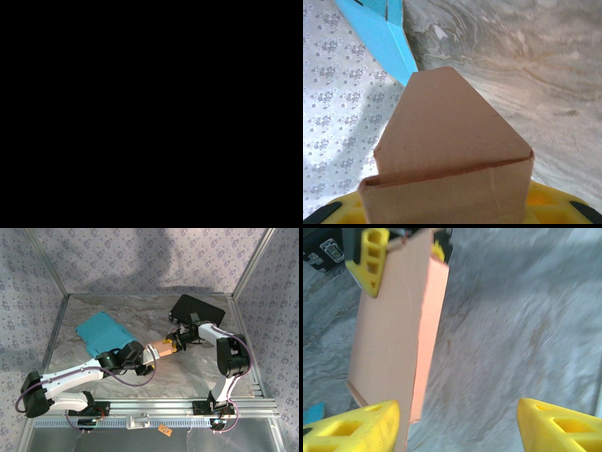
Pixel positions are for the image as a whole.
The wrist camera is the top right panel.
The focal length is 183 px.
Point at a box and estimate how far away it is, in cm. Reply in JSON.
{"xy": [447, 140], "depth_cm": 5.7}
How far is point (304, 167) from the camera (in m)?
0.641
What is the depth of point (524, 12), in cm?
10.9
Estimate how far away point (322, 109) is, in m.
0.635
